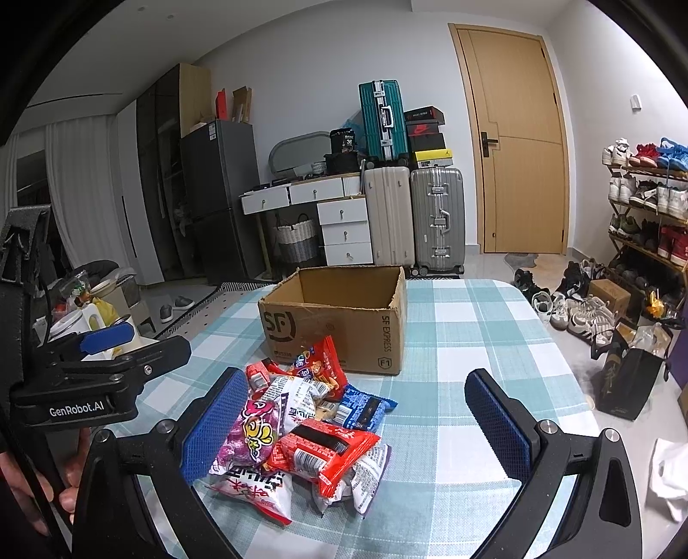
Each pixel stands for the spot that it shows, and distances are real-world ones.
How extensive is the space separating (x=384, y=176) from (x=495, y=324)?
162.3 cm

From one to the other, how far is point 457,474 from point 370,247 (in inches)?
76.68

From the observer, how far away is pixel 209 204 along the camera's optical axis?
2160 mm

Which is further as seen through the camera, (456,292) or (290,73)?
(290,73)

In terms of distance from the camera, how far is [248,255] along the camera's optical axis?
2.371 meters

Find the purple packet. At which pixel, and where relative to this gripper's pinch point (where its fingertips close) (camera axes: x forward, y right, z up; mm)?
(250, 434), offset (88, -104, -97)

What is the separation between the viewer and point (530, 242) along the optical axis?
7.261ft

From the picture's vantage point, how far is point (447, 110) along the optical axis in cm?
186.4

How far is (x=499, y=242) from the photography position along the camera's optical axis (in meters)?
2.303

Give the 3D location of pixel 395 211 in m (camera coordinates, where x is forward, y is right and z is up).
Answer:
(1.891, 0.297, 0.637)

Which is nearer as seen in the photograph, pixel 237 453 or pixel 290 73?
pixel 237 453

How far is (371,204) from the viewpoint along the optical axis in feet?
6.268

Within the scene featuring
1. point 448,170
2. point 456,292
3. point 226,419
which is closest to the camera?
point 226,419

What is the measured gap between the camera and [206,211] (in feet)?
7.212

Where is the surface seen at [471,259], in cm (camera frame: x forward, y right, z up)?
(226.3, 105.9, 34.0)

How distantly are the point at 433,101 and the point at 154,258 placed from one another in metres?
3.630

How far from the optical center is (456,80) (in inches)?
66.93

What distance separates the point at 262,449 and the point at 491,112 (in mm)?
2775

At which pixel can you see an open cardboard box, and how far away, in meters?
(336, 327), 0.377 meters
